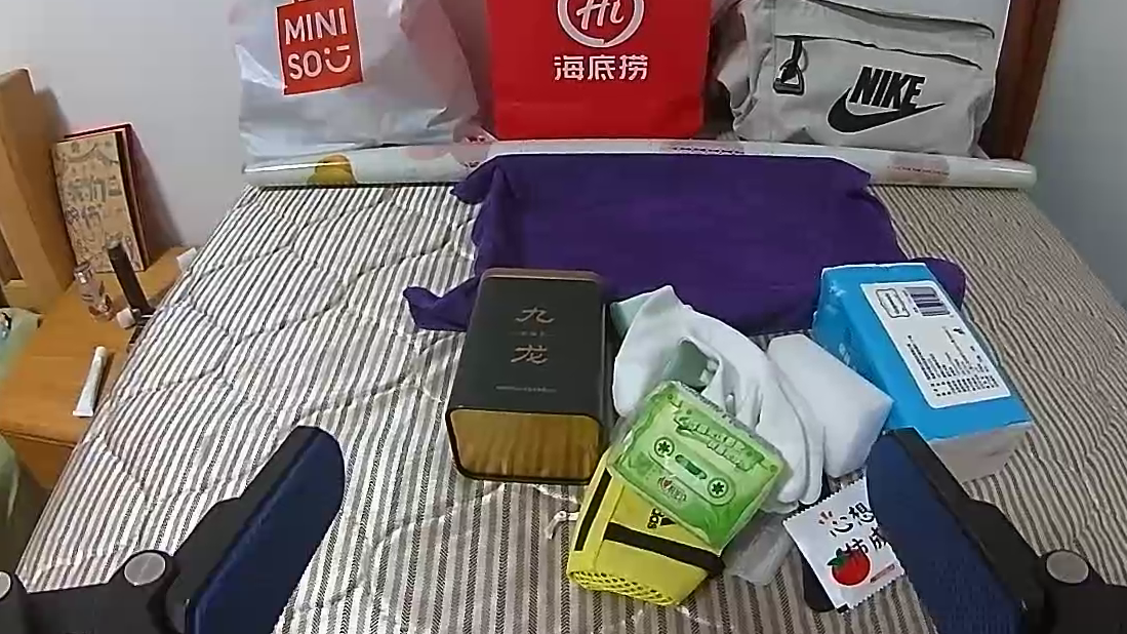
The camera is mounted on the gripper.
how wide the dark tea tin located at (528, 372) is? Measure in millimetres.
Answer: ~81 millimetres.
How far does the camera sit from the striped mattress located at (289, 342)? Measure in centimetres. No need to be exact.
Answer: ~42 centimetres.
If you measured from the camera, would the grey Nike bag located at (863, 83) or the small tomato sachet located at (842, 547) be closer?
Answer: The small tomato sachet.
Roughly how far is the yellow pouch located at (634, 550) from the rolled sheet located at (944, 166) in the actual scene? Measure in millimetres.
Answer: ~558 millimetres.
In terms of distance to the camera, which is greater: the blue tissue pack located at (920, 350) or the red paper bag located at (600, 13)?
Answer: The red paper bag.
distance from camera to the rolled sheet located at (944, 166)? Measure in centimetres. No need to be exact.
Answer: ~63 centimetres.
